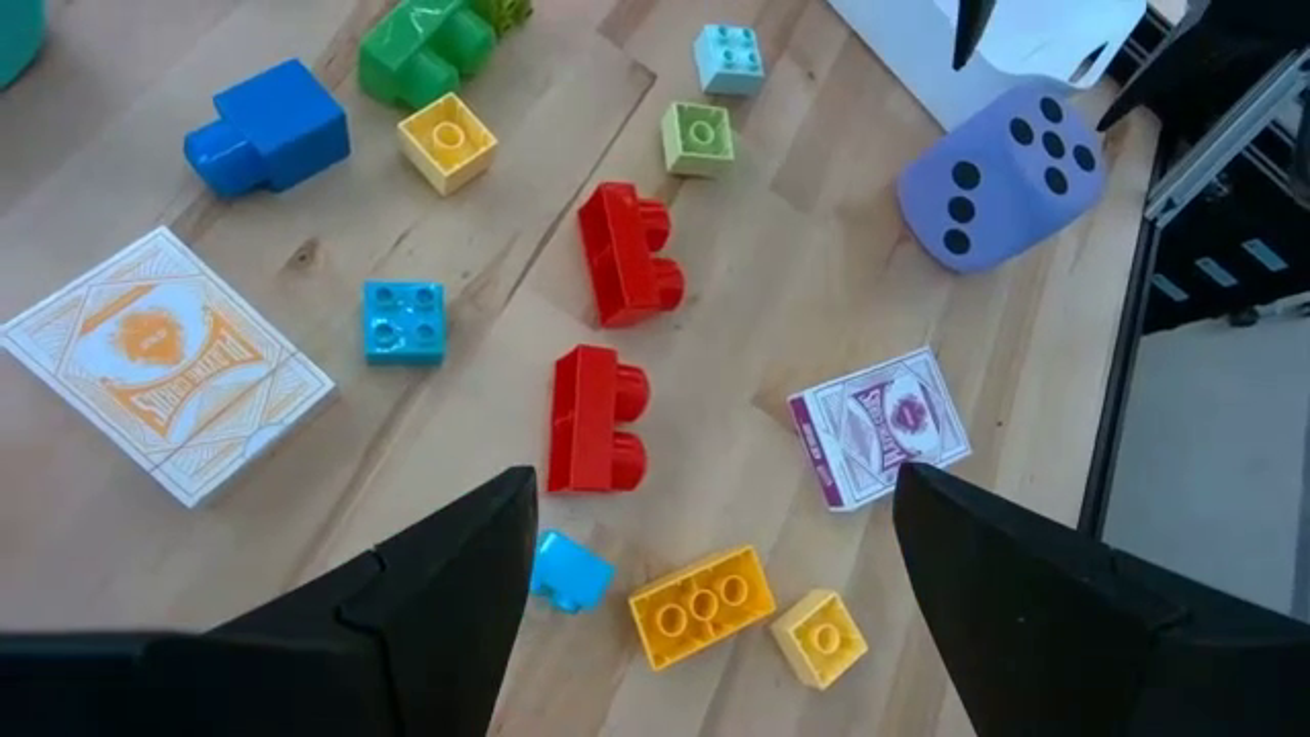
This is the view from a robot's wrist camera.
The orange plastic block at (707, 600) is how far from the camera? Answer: 30 cm
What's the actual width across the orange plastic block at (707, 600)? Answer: 4 cm
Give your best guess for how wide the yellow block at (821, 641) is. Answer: 4 cm
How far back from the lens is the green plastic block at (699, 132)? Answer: 36 cm
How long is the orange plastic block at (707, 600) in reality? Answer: 6 cm
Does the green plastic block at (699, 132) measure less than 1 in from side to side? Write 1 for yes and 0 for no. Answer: 0
